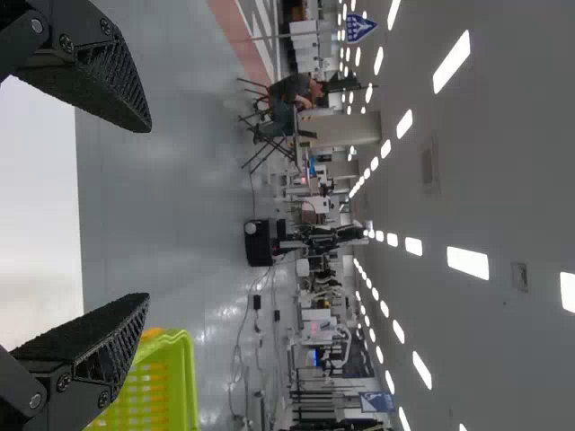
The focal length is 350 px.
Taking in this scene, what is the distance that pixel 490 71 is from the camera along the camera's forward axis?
3.393 meters

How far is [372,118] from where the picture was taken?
7.749 meters

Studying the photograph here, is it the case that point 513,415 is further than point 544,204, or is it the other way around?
point 513,415

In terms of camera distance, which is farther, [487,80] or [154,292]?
[487,80]

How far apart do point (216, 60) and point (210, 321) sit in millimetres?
2733

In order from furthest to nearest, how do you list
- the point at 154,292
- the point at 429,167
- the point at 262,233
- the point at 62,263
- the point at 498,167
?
the point at 429,167 → the point at 262,233 → the point at 498,167 → the point at 154,292 → the point at 62,263

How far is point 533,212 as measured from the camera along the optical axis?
112.60 inches

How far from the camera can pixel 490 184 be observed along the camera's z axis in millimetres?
3564

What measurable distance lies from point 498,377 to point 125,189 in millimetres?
4009

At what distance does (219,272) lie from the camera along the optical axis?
3.441m

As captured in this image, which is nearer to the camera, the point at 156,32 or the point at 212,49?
the point at 156,32

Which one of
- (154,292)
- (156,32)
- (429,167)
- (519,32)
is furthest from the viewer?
(429,167)

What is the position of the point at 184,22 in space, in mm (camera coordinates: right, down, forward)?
(-872, -1619, 2991)

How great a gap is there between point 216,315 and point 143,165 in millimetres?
1661

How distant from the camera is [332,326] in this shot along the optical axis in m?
7.321

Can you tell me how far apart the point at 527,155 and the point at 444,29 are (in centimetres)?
245.6

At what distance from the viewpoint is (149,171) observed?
2.241m

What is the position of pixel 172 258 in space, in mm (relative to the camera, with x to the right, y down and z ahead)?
(-798, 321, 2453)

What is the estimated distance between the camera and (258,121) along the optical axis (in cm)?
557.1

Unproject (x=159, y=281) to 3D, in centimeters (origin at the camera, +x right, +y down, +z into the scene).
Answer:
(-81.5, 44.5, 225.5)

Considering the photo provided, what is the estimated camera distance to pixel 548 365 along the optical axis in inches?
109.65

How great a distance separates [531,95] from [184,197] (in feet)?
9.375

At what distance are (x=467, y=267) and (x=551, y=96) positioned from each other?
7.443 ft
